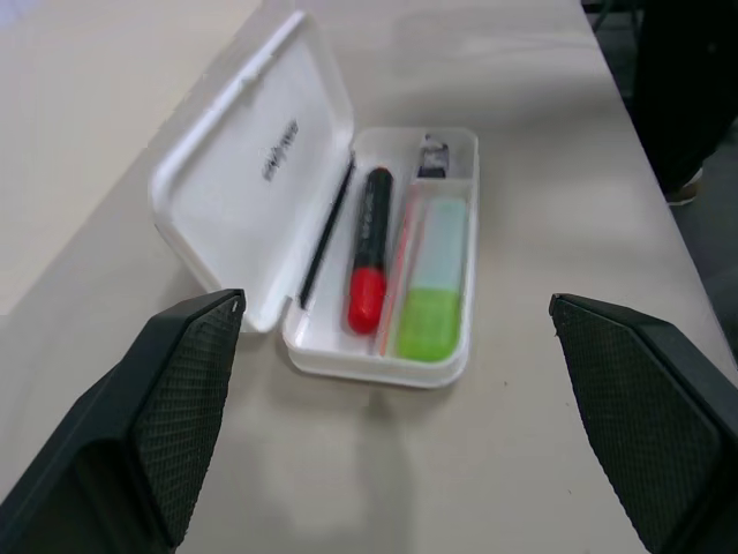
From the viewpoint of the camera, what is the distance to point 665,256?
9.11 inches

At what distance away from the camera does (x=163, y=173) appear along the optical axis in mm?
149

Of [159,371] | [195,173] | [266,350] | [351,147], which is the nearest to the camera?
[159,371]

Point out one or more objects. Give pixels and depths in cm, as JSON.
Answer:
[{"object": "thin black pen-like stick", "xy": [328, 233], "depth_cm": 25.9}]

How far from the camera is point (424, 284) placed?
8.87 inches

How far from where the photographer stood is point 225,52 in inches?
18.76

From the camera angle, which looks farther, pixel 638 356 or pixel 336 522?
pixel 336 522

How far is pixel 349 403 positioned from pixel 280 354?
0.149ft

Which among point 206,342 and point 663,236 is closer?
point 206,342

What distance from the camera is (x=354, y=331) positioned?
0.734ft

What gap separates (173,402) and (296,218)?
18.2 centimetres

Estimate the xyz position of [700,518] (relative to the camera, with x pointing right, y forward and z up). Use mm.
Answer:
(45, 60, -32)

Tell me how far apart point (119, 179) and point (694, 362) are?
0.37 metres

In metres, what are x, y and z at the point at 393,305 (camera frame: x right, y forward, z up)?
(0.013, 0.225, -0.013)

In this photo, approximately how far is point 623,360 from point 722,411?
0.058 ft

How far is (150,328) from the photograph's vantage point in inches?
2.89

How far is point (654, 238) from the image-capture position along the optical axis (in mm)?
240

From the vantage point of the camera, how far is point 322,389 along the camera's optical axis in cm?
20.6
